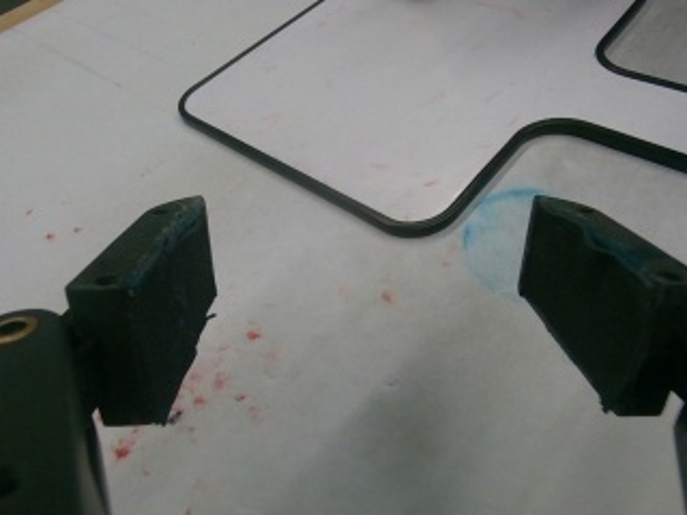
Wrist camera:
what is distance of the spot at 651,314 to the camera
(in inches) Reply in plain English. The spot at 651,314 sits 2.8 inches from the camera.
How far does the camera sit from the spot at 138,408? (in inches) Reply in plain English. The estimated depth of the spot at 138,408 from the camera is 3.1 inches.
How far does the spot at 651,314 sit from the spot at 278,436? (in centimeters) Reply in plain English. A string stretched from the spot at 278,436 to the spot at 651,314 would measure 9.8 centimeters.
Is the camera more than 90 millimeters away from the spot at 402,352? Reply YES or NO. YES
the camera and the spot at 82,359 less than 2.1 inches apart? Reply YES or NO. NO
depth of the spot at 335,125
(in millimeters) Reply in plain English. The z-distance from the camera to the spot at 335,125 is 205 millimeters.
